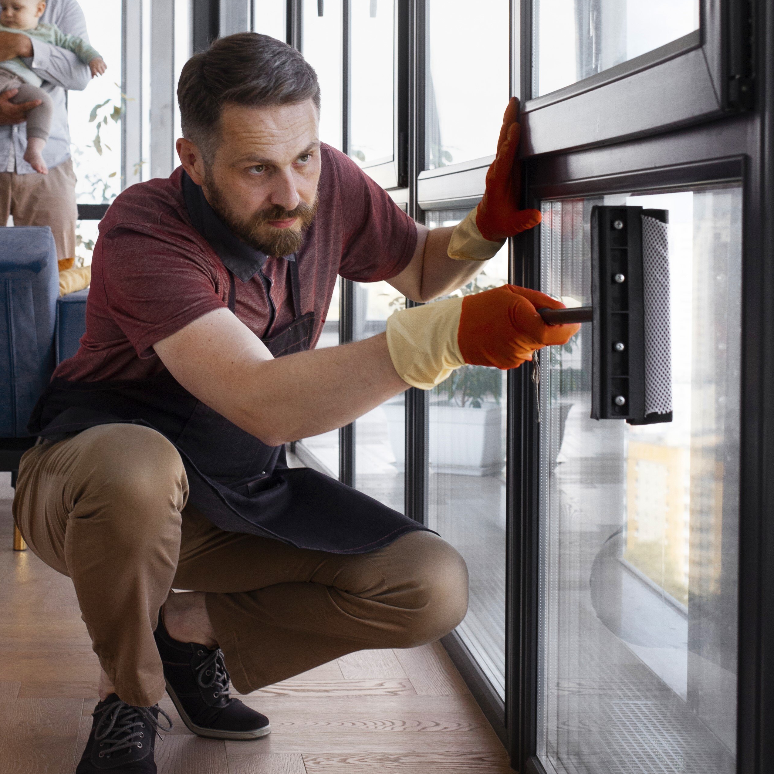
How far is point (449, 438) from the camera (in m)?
2.006
